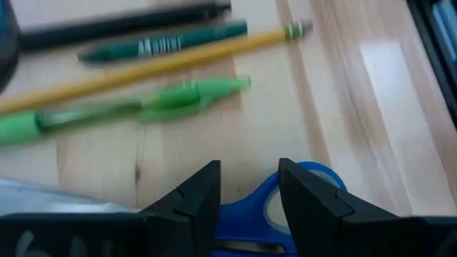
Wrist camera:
Along whichever side is longest, how long is the green marker @ <148, 47>? Use a full sentence. At full length, the green marker @ <148, 47> measures close to 79 millimetres.
please estimate depth for the green pen @ <183, 100>
Use a full sentence. Looking through the camera, the green pen @ <183, 100> is about 106 millimetres away.
